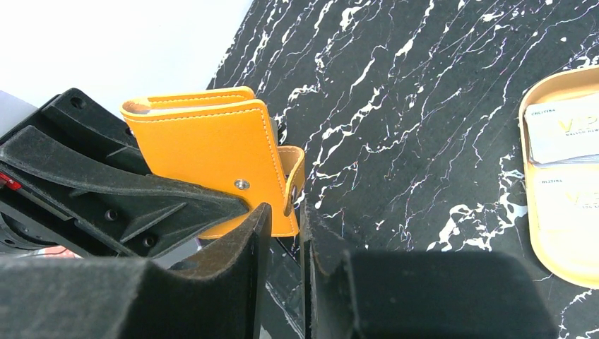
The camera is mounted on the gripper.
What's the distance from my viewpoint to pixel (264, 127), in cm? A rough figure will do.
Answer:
Roughly 15 centimetres
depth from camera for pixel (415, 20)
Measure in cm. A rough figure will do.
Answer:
Roughly 42 centimetres
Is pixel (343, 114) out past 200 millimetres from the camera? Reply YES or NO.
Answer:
YES
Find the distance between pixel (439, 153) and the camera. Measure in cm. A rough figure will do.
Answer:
Roughly 37 centimetres
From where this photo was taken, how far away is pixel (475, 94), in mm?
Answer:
Roughly 359 millimetres
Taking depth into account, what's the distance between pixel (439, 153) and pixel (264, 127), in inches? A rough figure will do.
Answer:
Roughly 12 inches
